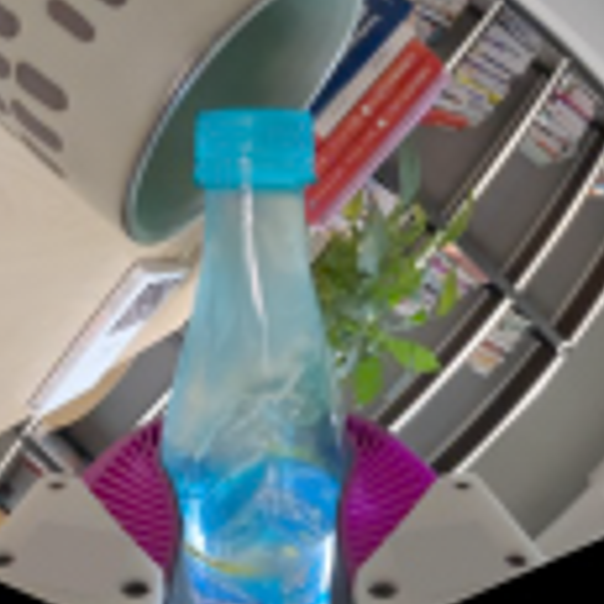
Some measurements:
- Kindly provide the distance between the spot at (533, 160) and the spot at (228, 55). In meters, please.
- 2.267m
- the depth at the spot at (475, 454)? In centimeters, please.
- 202.7cm
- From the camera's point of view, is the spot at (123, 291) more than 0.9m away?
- No
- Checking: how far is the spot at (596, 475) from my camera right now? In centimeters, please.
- 237.3cm
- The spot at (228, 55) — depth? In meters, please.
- 0.152m
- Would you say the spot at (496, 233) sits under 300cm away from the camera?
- Yes
